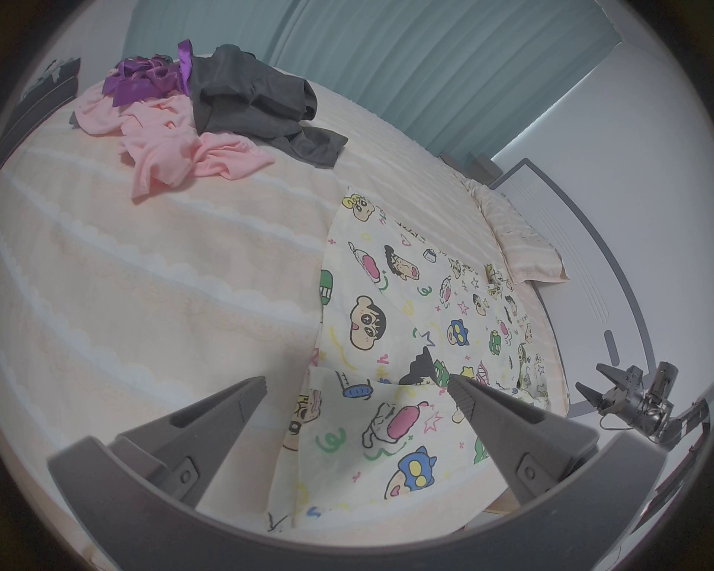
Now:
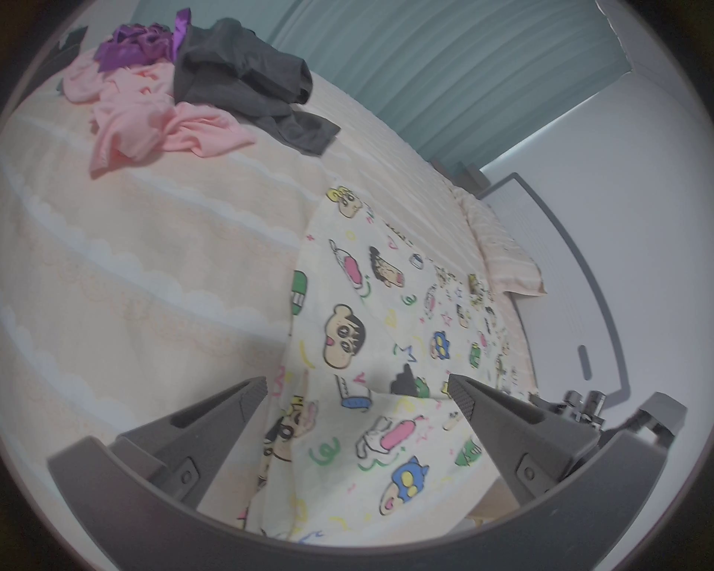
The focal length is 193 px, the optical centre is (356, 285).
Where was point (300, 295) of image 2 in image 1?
[328, 289]
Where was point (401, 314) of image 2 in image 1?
[418, 303]
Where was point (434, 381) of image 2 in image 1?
[452, 366]
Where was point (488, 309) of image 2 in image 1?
[507, 298]
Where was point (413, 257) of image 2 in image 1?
[426, 251]
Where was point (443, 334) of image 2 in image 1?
[460, 322]
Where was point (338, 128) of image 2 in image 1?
[345, 139]
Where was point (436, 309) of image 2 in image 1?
[452, 298]
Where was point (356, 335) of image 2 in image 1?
[377, 322]
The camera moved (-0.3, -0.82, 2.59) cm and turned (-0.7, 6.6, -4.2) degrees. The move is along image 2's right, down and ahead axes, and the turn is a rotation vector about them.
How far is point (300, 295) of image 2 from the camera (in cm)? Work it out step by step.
Same point in image 1: (328, 289)
Lens distortion: small
Without the rotation = (328, 289) rotated by (0.7, -6.6, 4.2) degrees = (305, 284)
Parallax in y = 284 − 295 = -11 px
Pixels from centre = 284 − 285 = -1 px
Depth = (focal length × move down − pixels from centre × move ahead) / parallax = (193 × (-0.82) − (-1) × 2.59) / (-11) = (-158.26 − (-2.59)) / (-11) = -155.67 / (-11) = 14.2 cm
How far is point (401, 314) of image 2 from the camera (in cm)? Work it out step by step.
Same point in image 1: (418, 303)
Lens distortion: small
Without the rotation = (418, 303) rotated by (0.7, -6.6, 4.2) degrees = (393, 304)
Parallax in y = 304 − 314 = -10 px
Pixels from centre = 304 − 285 = 19 px
Depth = (focal length × move down − pixels from centre × move ahead) / parallax = (193 × (-0.82) − 19 × 2.59) / (-10) = (-158.26 − 49.21) / (-10) = -207.47 / (-10) = 20.7 cm
